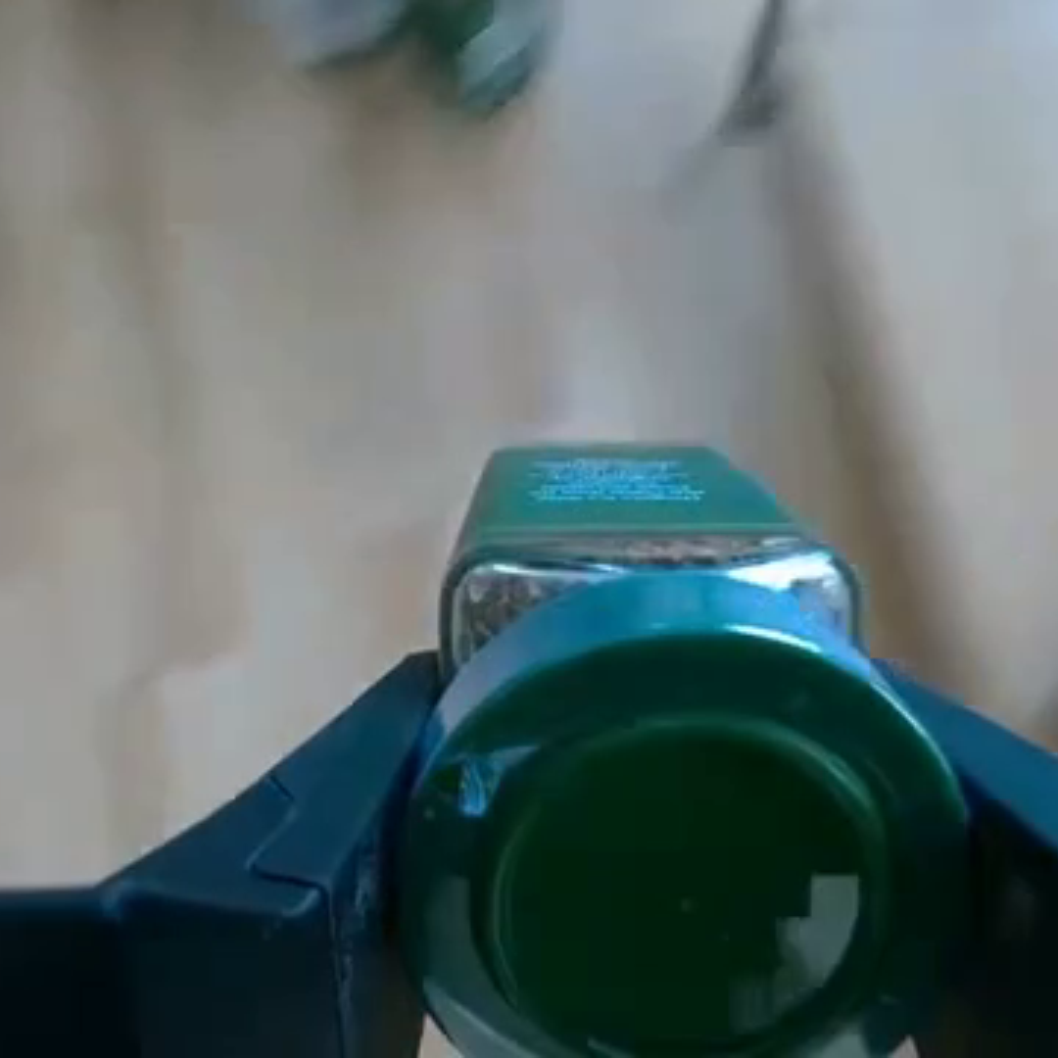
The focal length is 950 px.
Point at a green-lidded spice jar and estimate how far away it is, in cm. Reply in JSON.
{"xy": [680, 853], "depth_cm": 7.1}
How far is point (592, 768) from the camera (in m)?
0.070
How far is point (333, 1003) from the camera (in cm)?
6.0
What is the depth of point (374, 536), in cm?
33.4
